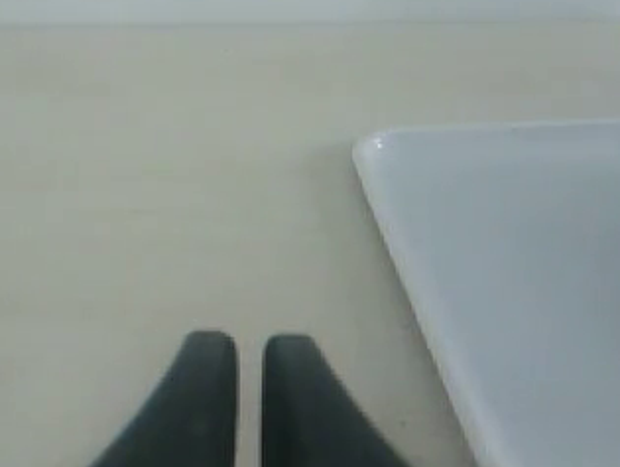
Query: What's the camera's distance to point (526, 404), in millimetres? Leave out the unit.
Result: 377
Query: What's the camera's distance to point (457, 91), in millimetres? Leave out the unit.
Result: 599
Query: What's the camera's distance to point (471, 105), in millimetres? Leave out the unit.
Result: 585
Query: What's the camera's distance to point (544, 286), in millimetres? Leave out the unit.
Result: 437
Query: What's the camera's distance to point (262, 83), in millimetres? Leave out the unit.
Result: 596
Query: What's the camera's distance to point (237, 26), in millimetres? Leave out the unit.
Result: 671
